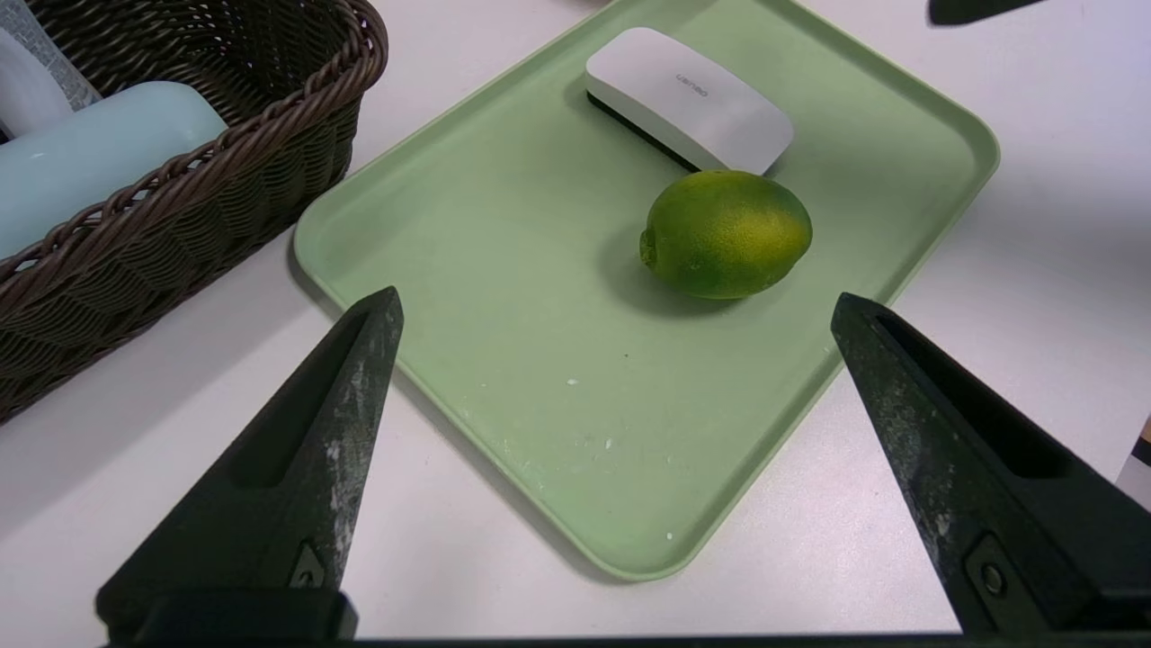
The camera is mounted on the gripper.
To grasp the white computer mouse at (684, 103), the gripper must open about 6.3 cm.
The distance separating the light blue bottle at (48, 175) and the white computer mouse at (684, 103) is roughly 30.8 cm.
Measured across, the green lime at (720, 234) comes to 7.6 cm.
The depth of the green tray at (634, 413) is 29.1 cm.
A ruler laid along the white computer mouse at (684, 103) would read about 12.9 cm.
